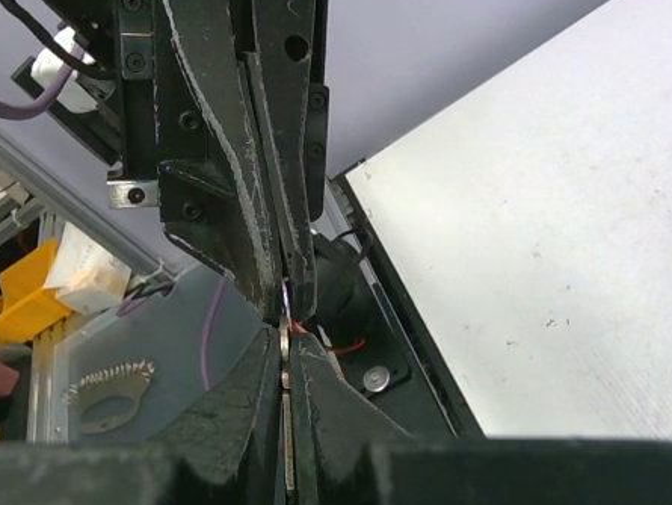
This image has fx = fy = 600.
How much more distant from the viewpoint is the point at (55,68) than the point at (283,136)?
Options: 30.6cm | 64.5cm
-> 30.6cm
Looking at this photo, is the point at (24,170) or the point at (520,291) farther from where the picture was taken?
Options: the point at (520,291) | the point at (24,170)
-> the point at (24,170)
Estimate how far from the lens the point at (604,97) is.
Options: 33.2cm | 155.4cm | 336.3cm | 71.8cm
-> 71.8cm
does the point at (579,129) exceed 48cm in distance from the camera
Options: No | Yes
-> Yes
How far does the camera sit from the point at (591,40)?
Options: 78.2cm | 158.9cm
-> 78.2cm
